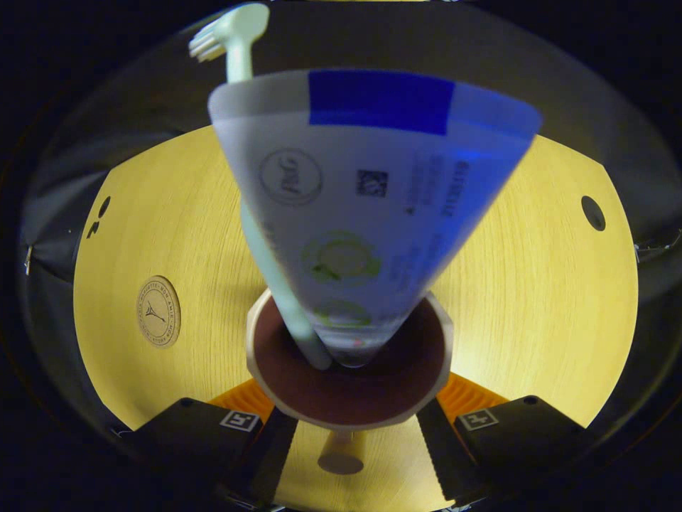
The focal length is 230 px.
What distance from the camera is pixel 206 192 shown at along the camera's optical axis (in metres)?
0.224

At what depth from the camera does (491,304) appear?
0.512 feet

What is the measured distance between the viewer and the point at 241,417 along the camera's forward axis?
0.204 ft

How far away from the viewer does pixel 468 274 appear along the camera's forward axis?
166mm

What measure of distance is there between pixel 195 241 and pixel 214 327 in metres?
0.103

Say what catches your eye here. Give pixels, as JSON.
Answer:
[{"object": "cup", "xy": [347, 406]}, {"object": "toothbrush", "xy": [278, 284]}]

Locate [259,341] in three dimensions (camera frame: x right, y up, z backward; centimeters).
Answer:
(-3.3, -3.8, -8.0)

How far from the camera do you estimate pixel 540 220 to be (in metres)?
0.170

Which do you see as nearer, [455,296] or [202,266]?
[455,296]

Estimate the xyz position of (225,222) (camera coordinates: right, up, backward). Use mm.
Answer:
(-117, 39, -208)

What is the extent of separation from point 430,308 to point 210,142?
357mm

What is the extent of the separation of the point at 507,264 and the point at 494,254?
0.65 inches

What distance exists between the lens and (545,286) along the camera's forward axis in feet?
0.495

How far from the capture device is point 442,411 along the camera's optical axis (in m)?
0.068

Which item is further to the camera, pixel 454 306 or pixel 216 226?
pixel 216 226

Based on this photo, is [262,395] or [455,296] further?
[455,296]

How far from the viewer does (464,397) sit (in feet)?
0.245

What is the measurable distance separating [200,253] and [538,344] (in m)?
0.347
